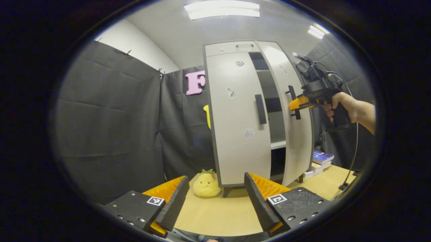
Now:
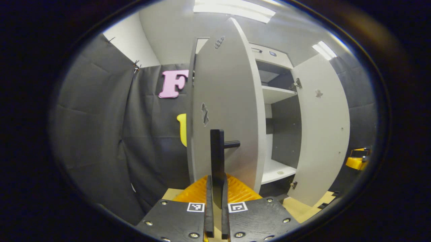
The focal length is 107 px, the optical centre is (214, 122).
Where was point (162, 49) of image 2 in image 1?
[178, 55]
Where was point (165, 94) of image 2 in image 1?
[191, 92]
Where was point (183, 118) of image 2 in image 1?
[207, 107]
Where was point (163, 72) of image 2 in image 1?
[186, 75]
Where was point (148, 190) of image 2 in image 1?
[177, 173]
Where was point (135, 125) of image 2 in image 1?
[169, 118]
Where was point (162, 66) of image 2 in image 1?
[183, 70]
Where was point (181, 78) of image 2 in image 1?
[202, 77]
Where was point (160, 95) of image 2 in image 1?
[187, 93]
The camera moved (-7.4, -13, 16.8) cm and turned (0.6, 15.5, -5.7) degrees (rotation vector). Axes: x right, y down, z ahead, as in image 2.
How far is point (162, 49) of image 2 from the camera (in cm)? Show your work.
In image 1: (178, 55)
Lens distortion: too large to triangulate
Depth by eye ≈ 167.5 cm
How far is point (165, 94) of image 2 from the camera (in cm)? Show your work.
In image 1: (191, 92)
Lens distortion: too large to triangulate
Depth by eye ≈ 86.7 cm
